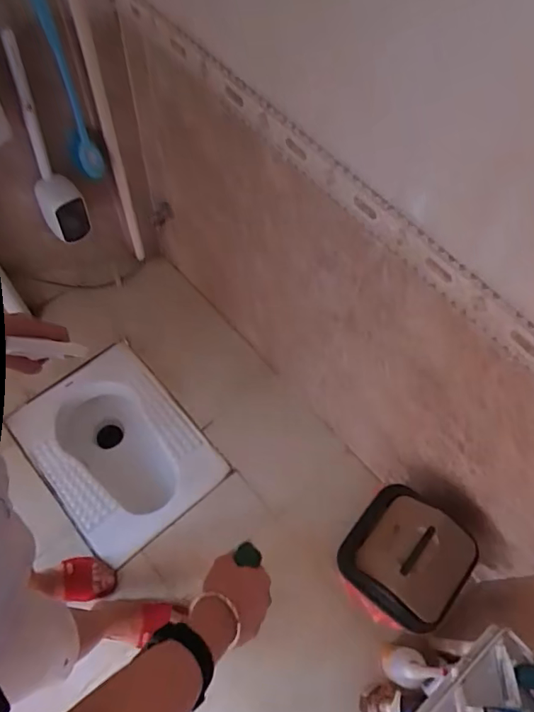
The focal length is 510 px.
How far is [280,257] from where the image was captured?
1.041 metres

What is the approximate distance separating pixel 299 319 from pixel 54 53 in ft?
2.320

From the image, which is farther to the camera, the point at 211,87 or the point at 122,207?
the point at 122,207

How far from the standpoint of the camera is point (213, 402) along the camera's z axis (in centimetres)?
146.0

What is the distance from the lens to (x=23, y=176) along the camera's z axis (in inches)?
45.11

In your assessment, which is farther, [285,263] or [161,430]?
[161,430]

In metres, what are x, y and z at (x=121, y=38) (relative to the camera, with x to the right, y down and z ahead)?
(-0.280, -0.609, 1.001)

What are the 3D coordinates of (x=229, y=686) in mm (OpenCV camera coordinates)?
(-85, 739, 1110)

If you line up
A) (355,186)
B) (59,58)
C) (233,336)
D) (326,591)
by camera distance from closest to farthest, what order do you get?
(355,186)
(59,58)
(326,591)
(233,336)

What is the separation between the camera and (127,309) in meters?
1.502

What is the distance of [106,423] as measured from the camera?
5.144ft

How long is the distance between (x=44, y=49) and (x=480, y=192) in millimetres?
869

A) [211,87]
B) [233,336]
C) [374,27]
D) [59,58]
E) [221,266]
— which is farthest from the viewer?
[233,336]

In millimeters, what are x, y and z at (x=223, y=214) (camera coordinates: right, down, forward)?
(-97, -315, 1147)

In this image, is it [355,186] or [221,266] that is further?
[221,266]

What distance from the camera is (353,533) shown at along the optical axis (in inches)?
40.20

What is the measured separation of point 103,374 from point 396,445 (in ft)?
2.748

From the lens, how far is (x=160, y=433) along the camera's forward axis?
137.7 centimetres

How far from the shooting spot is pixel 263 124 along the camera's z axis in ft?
2.710

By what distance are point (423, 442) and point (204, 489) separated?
1.881 ft

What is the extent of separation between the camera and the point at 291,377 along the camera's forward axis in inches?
53.50

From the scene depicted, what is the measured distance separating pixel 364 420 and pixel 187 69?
783 mm

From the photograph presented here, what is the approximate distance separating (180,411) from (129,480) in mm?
300
